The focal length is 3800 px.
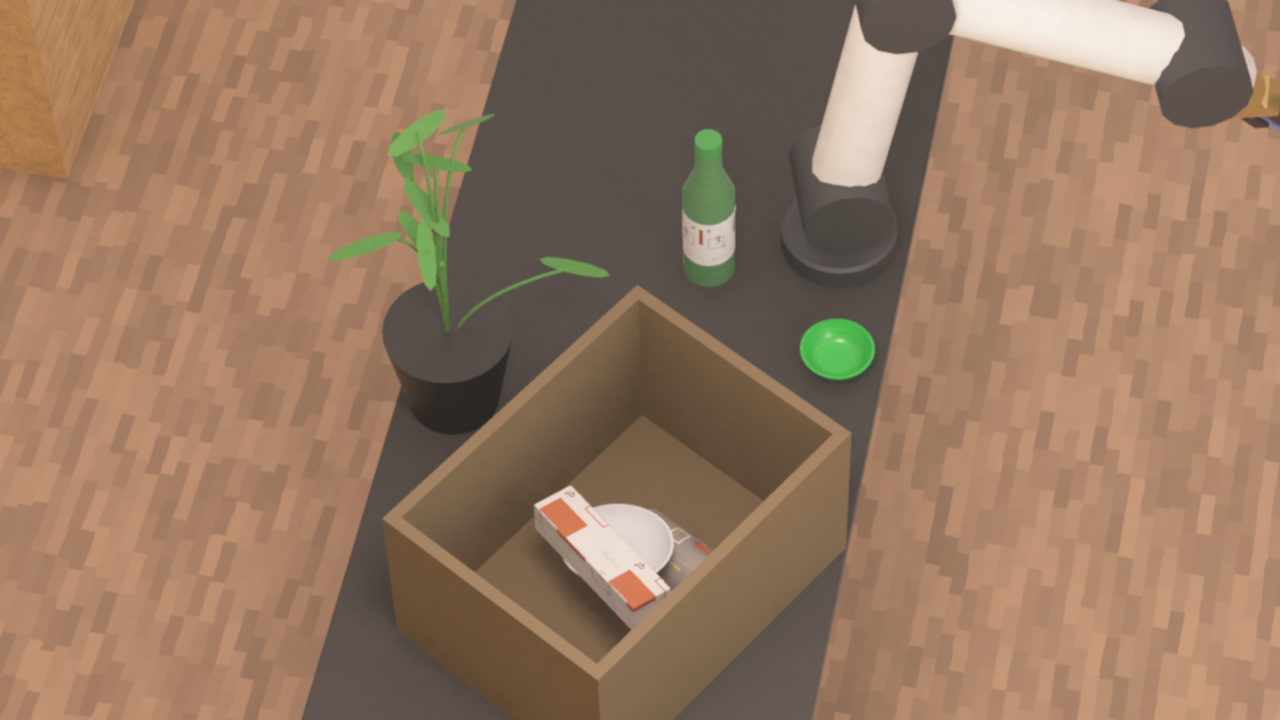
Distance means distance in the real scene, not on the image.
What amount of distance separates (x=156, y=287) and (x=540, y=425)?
1301 millimetres

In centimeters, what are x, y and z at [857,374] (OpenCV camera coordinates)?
(24.5, 1.6, 428.3)

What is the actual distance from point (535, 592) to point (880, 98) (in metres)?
0.658

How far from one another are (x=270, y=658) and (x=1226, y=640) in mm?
1229

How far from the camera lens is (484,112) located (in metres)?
4.550

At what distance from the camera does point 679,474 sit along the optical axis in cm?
423.4

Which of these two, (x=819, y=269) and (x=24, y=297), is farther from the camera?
(x=24, y=297)

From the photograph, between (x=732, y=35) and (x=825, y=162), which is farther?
(x=732, y=35)

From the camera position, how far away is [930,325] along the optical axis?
518.7cm

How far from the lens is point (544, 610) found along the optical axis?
413.2 cm

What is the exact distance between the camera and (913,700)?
15.878 ft

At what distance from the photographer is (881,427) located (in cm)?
508.9

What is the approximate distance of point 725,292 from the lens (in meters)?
4.385

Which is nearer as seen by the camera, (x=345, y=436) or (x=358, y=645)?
(x=358, y=645)

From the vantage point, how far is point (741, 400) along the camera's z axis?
409.2 centimetres

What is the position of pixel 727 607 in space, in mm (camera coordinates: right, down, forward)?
(92, 260, 3995)

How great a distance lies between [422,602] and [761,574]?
14.15 inches
